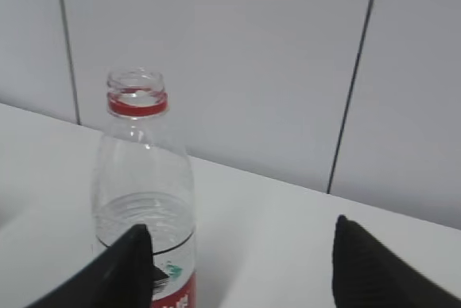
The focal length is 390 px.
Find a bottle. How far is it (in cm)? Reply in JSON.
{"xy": [142, 185], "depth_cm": 22.6}
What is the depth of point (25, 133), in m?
0.590
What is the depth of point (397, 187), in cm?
50.8
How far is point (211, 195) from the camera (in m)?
0.499
